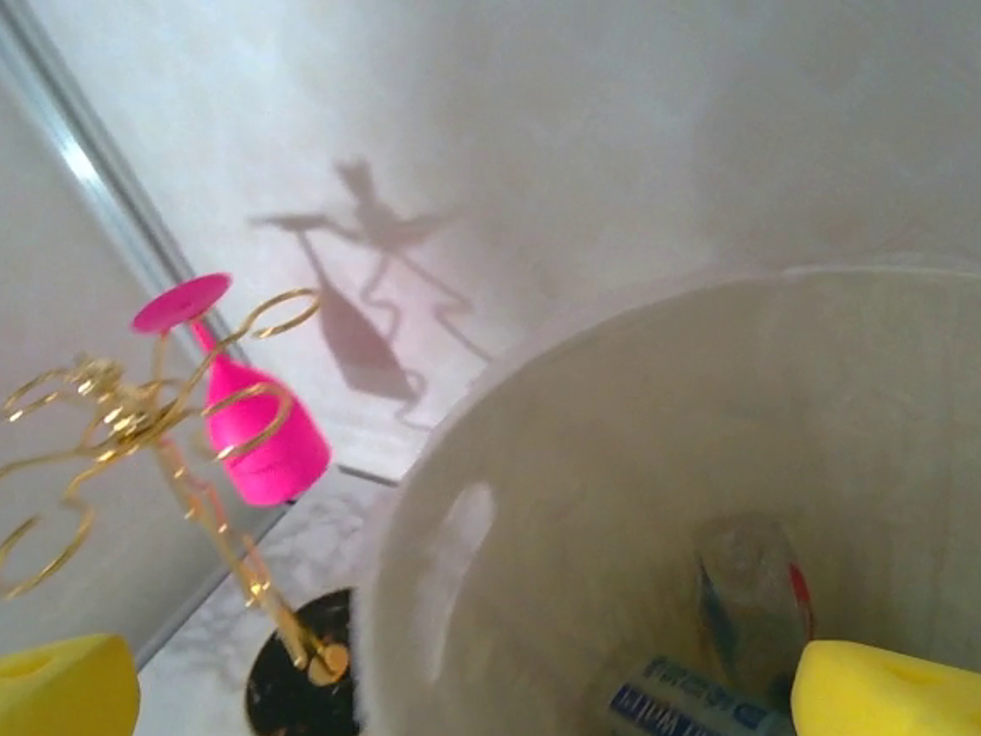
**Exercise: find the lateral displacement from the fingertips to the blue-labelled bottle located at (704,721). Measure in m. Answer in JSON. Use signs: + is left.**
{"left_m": -0.115}

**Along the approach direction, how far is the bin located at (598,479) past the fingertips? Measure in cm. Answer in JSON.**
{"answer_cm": 20.1}

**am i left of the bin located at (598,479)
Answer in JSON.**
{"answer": true}

